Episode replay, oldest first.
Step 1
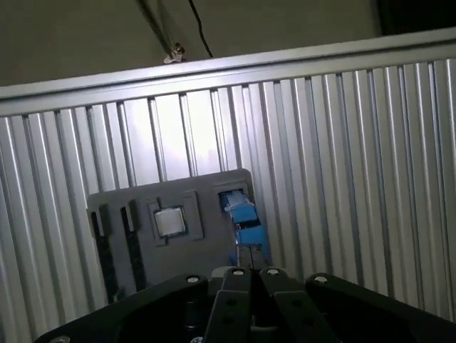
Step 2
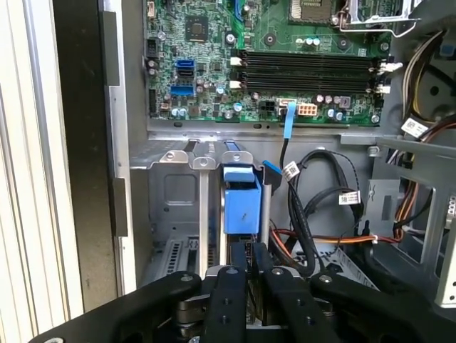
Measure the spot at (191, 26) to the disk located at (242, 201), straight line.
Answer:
approx. 7.7 in
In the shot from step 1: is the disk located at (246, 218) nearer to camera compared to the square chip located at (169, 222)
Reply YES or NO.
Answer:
YES
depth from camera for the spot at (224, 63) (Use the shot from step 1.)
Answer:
approx. 13.6 in
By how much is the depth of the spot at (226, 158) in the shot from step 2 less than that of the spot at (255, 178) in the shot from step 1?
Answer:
8.0 in
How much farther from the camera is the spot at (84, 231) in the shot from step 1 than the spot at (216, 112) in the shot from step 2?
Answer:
2.7 in
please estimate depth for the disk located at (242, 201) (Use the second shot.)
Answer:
approx. 6.4 in
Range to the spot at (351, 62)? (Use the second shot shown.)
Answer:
approx. 11.2 in
